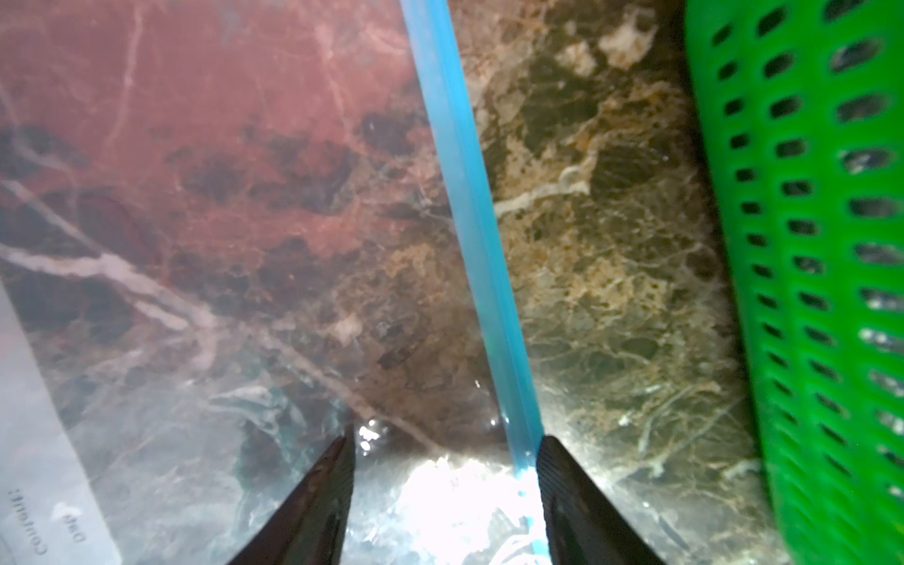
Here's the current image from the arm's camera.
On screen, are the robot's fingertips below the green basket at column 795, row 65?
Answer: yes
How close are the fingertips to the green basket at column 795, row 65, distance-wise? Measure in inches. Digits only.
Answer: 4.4
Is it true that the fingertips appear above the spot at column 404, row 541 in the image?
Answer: yes
